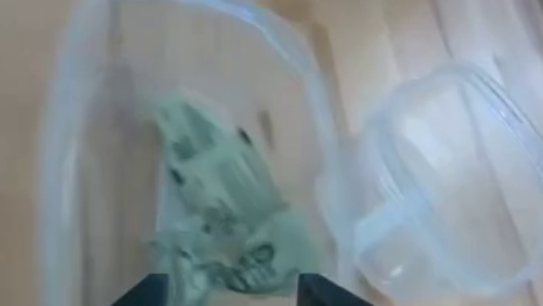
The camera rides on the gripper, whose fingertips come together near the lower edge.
Q: How far must the end effector move forward until its tips are level with the bin @ (88, 216) (centimetres)?
A: roughly 8.3cm
Q: Lateral offset, tool tip to the bin @ (88, 216) (centimetres)?
A: left: 5.0cm
